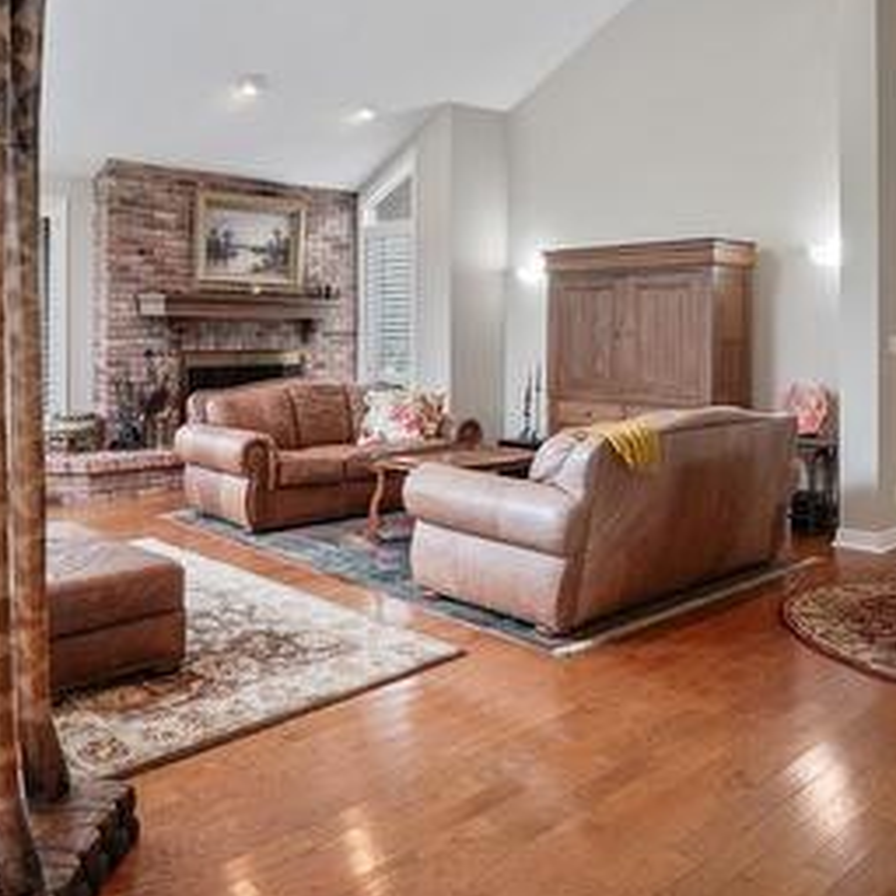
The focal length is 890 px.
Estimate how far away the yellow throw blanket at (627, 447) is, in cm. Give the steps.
Edge pixels: (588, 434), (659, 435)
Real span ≈ 27.3 cm
Span in pixels = sqrt((659 - 588)^2 + (435 - 434)^2) = 71 px
Depth = focal length * real span / span in pixels = 890 * 27.3 / 71 = 342.2 cm
